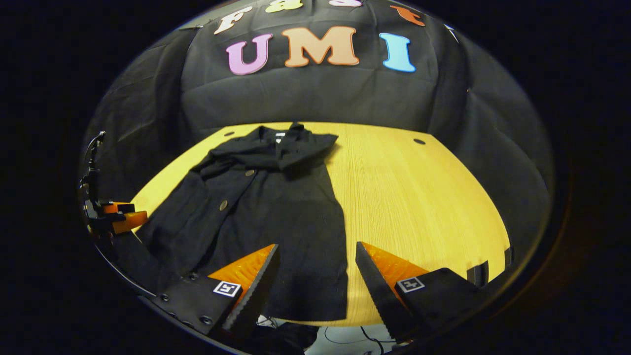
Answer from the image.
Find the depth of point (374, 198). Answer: 296 millimetres.
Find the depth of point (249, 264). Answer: 108 millimetres.
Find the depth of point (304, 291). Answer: 161 millimetres.
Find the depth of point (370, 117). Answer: 725 millimetres.
